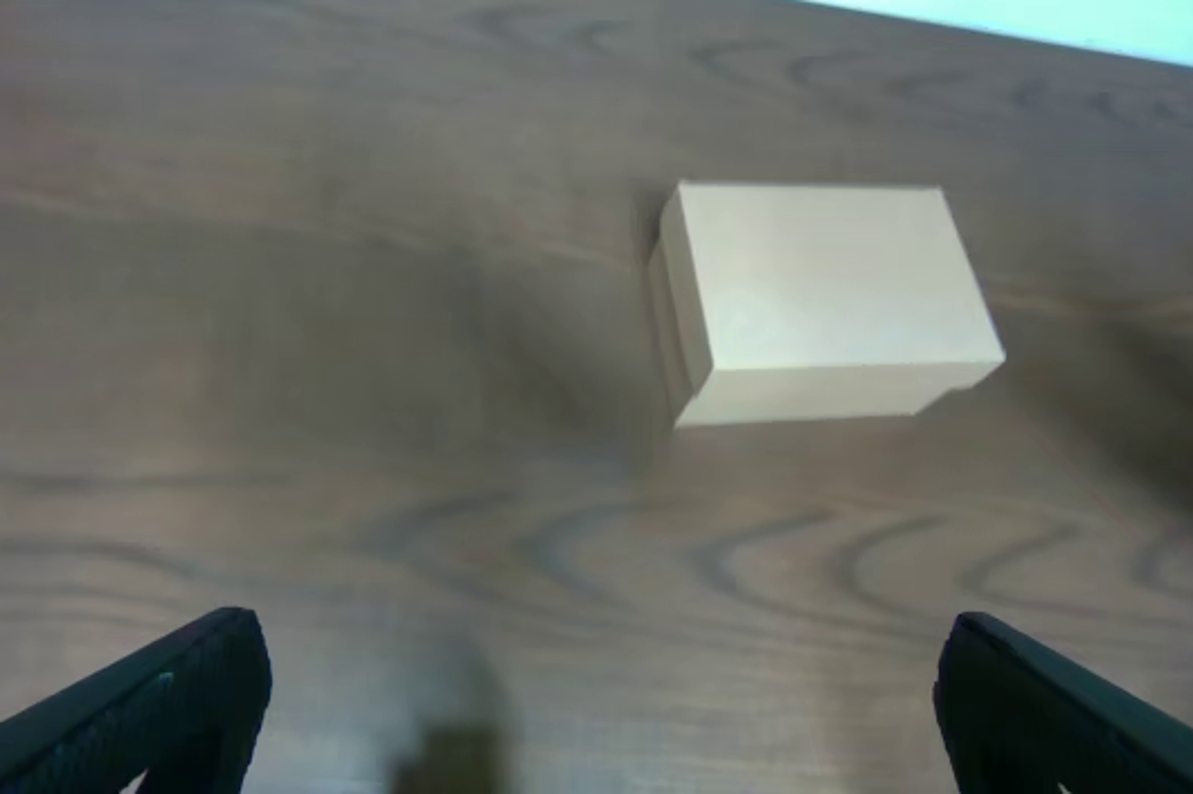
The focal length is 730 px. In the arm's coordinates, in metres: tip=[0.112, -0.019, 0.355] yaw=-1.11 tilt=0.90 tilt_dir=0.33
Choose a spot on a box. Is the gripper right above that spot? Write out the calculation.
Box: at (820, 311)
Spot straight below the gripper: (490, 711)
Offset right in the picture: about 0.182 m
Offset up in the picture: about 0.225 m
Picture right, in the arm's axes = (cos(yaw), sin(yaw)) = (cos(-1.11), sin(-1.11)) = (0.445, -0.896)
Picture up, in the arm's axes = (-sin(yaw), cos(yaw)) = (0.896, 0.445)
Move = offset right * picture right + offset up * picture up = 0.182 * (0.445, -0.896) + 0.225 * (0.896, 0.445) = (0.283, -0.063) m
Goal = tip + move = (0.112, -0.019) + (0.283, -0.063) = (0.395, -0.082) m
Distance to move = sqrt(0.283^2 + (-0.063)^2) = 0.290 m
Lined up (within 0.02 m)? 0.290 >= 0.02, so no
